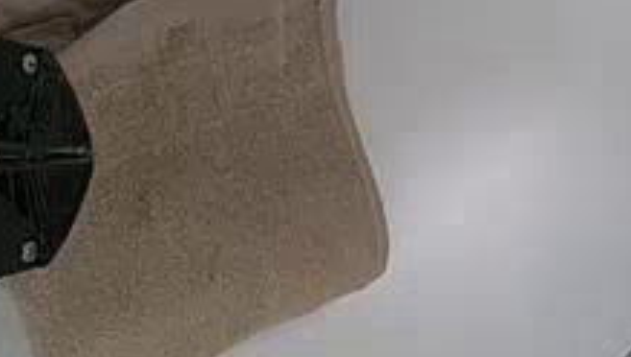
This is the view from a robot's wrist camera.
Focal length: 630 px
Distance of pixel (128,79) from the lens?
approximately 25.1 centimetres

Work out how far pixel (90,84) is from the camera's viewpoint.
approximately 24.4 centimetres

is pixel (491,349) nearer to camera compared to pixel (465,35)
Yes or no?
no

